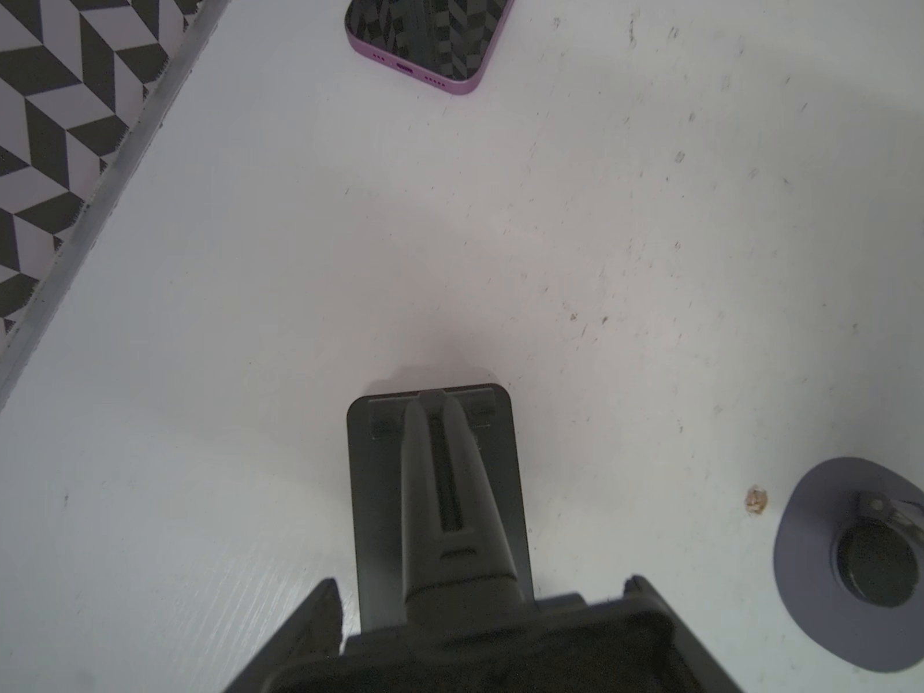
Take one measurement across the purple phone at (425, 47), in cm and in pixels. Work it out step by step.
Real size ≈ 7.1 cm
Edge pixels: (353, 47), (493, 47)
Size in the image = 493 - 353 = 140 px
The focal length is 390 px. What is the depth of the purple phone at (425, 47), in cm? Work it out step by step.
Distance from the camera = focal length * real size / size in the image = 390 * 7.1 / 140 = 19.8 cm
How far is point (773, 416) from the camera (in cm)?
18.5
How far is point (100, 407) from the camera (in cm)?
17.4
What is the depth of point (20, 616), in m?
0.162
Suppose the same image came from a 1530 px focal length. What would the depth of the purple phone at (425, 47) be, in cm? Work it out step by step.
Distance from the camera = focal length * real size / size in the image = 1530 * 7.1 / 140 = 77.6 cm
